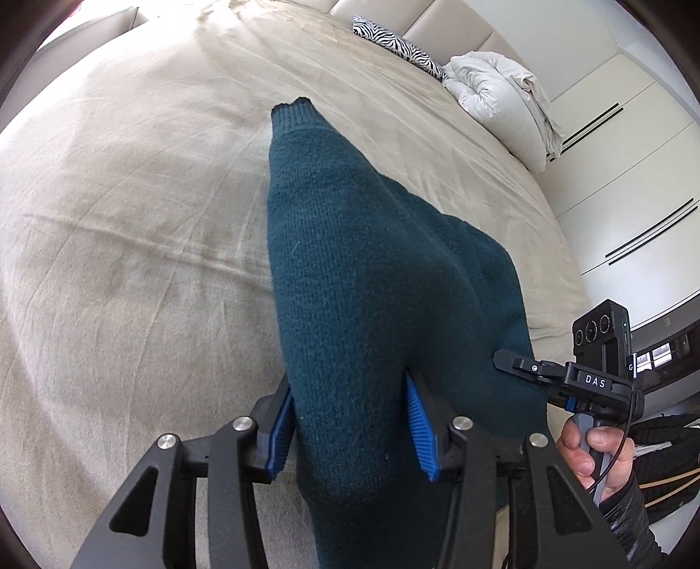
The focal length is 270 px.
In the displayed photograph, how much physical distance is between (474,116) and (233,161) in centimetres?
113.2

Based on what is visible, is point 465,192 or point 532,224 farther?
point 532,224

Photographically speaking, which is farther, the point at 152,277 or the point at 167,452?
the point at 152,277

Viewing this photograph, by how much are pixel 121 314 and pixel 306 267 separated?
7.9 cm

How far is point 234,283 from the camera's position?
0.111 metres

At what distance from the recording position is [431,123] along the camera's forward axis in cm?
40.9

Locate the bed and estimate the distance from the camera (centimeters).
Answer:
[131, 218], 9.1 centimeters

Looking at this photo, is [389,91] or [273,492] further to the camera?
[389,91]

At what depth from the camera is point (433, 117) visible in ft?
1.497

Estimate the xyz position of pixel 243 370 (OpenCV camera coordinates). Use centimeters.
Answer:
(-4.3, 2.8, 9.9)

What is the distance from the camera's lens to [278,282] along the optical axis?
0.335 ft

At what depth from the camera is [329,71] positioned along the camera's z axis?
29.0cm

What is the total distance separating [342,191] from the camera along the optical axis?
11.0 centimetres

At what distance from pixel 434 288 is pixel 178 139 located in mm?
175

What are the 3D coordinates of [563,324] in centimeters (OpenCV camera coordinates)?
(40.9, 4.7, 39.4)

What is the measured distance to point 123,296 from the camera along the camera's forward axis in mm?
80

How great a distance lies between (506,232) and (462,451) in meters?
0.400

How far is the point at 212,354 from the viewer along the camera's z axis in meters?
0.095
